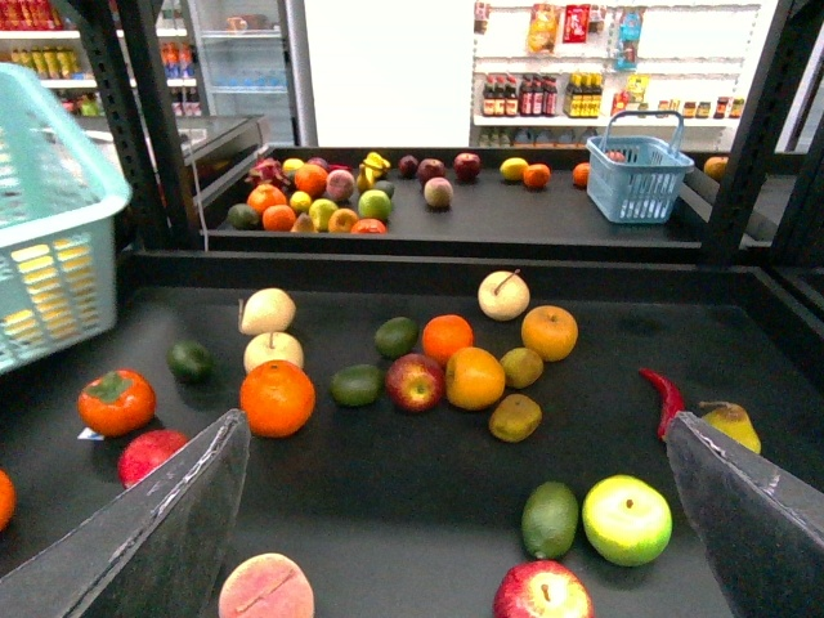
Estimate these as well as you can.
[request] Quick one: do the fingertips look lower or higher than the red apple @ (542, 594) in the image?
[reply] In the image, the fingertips appear higher than the red apple @ (542, 594).
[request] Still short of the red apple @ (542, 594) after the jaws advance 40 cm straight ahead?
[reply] nope
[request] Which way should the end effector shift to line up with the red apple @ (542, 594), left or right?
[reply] Easy: right.
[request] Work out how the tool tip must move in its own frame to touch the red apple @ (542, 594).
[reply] Move 10.2 cm right, 34.8 cm down and 17.8 cm forward.
